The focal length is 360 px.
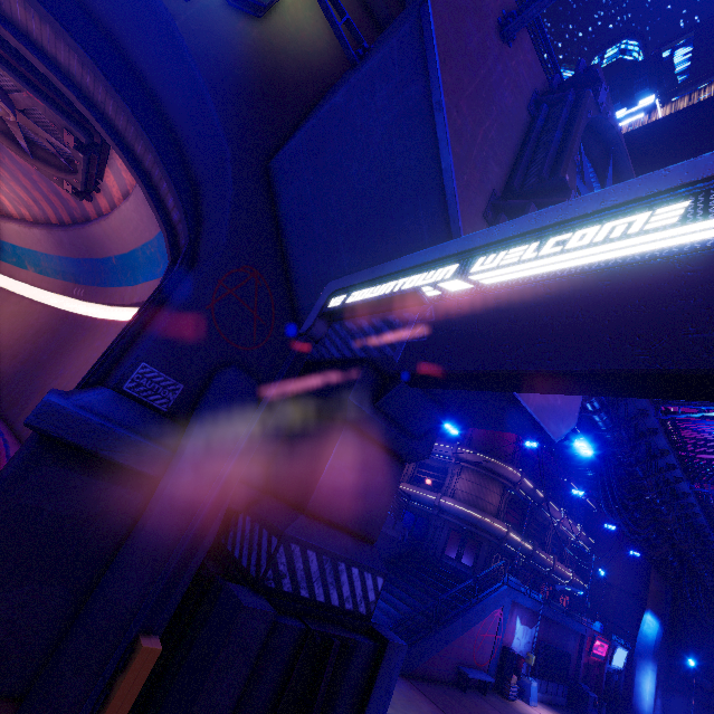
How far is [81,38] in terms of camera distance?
857 cm

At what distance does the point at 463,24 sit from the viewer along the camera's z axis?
5.33 metres

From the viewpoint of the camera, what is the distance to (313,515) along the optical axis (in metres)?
6.87

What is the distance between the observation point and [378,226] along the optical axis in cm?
638

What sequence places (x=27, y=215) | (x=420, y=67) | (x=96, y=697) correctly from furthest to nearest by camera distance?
(x=27, y=215) → (x=420, y=67) → (x=96, y=697)

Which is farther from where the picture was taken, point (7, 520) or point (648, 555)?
point (648, 555)

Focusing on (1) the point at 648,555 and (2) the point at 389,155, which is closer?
(2) the point at 389,155

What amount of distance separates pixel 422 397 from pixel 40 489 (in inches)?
270

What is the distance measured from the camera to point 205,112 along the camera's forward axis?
828 centimetres

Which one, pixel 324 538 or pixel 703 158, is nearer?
pixel 703 158

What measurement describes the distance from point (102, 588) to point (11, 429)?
1592cm

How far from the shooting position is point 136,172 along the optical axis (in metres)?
11.1

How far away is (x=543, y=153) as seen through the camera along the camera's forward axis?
5.74m

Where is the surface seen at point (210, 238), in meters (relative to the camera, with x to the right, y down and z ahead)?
(-3.68, -2.97, 8.97)

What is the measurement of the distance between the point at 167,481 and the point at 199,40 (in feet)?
30.2

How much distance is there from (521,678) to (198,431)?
22.2 meters

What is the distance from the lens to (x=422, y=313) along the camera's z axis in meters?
3.37

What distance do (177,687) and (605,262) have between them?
720cm

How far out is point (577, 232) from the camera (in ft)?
8.93

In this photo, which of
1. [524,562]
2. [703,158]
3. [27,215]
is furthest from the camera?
[524,562]

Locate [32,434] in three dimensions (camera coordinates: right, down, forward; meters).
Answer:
(-6.83, 1.63, 7.52)

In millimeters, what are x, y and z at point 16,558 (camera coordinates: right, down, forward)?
(-5180, 3059, 5428)

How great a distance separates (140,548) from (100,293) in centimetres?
1892
